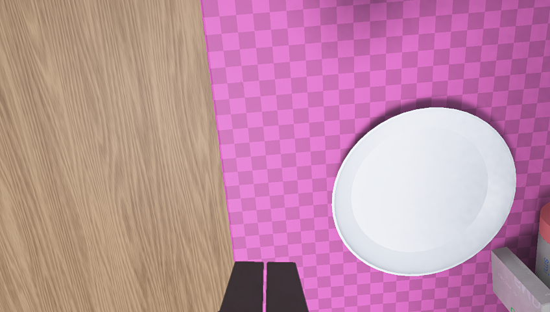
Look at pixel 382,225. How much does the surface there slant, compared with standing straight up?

90°.

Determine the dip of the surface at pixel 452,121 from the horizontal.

28°.

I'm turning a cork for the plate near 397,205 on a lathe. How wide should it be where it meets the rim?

14.3 cm.

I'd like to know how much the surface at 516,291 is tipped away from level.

90°.

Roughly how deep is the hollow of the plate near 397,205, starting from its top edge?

1.0 cm.

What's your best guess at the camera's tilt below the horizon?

70°.

